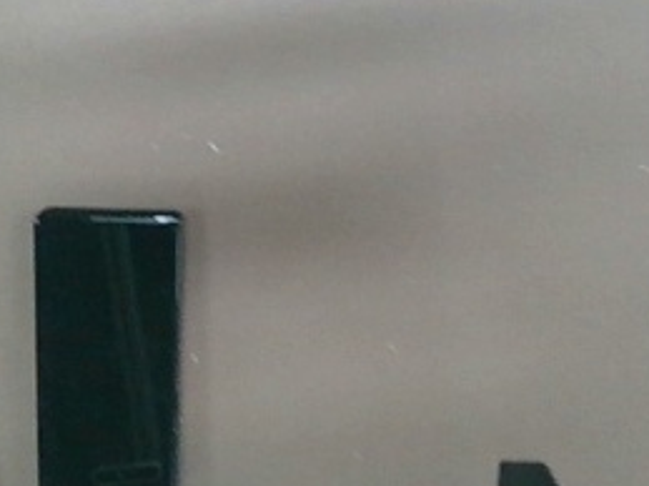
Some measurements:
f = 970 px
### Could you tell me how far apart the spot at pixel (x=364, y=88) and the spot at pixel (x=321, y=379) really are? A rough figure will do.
about 6 inches

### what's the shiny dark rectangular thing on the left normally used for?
making calls, messaging and using apps

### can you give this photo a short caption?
dark phone on a plain greyish surface

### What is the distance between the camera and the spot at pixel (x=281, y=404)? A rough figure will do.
about 20 inches

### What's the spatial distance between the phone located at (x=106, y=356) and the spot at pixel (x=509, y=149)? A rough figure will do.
about 9 inches

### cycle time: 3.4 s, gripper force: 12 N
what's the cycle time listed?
3.4 s

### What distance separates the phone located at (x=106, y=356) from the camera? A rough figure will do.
about 19 inches

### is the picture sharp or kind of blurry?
it's fairly blurry and grainy, with soft edges.

